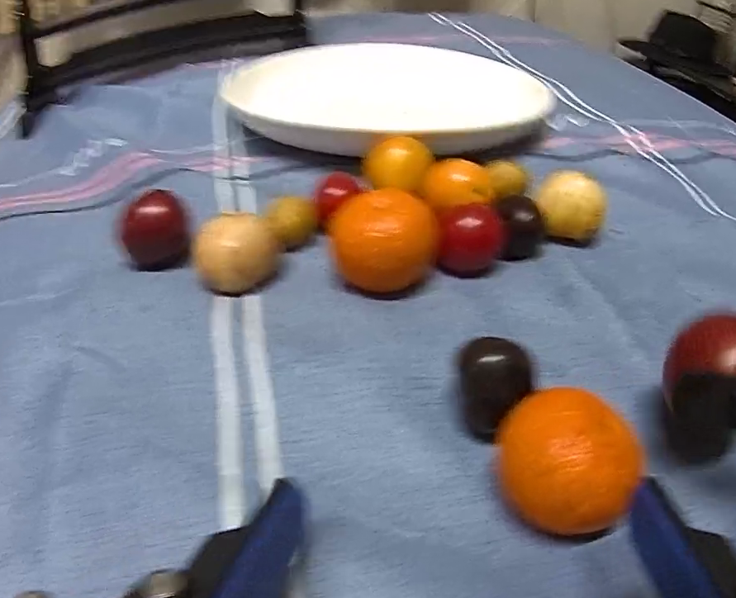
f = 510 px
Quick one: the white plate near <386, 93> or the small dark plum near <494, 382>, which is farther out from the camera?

The white plate.

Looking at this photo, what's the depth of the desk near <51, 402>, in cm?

About 17.5 cm.

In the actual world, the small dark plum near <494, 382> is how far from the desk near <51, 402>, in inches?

About 6.8 in.

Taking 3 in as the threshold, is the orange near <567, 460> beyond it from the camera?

Yes.

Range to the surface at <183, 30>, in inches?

About 20.8 in.

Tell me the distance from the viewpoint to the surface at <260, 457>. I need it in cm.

About 15.6 cm.

